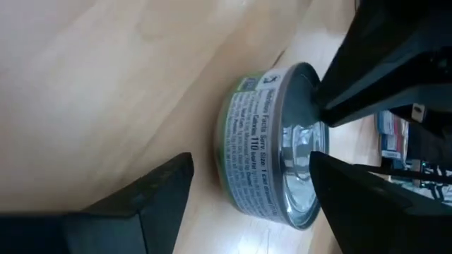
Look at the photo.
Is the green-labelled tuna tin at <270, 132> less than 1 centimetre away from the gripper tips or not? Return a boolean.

false

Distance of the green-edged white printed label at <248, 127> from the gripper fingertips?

Something like 2.1 centimetres.

